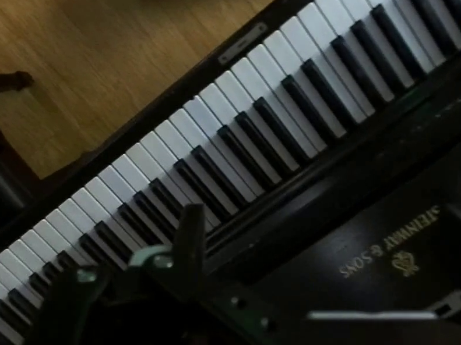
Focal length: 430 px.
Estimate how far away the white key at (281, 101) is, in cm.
51.7
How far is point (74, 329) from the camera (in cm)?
9.0
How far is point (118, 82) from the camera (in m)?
1.258
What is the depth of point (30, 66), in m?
1.262
